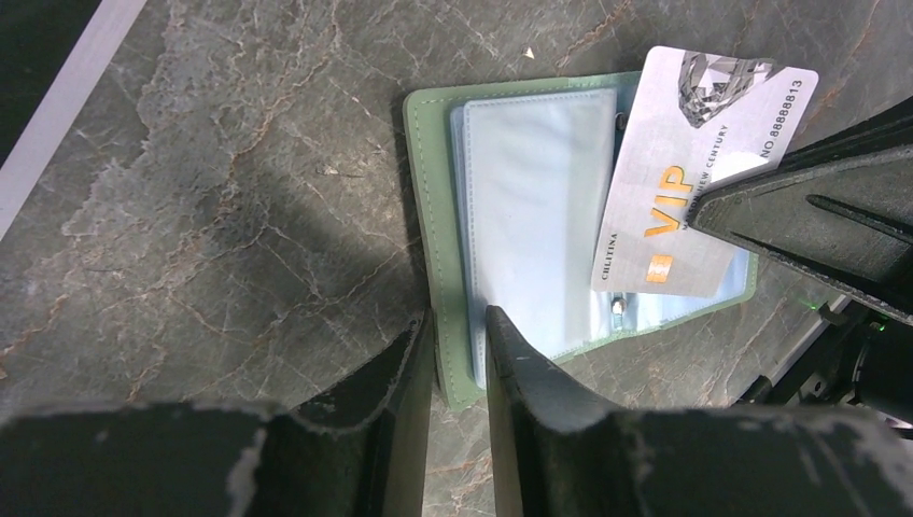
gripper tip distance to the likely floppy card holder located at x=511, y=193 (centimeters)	4.3
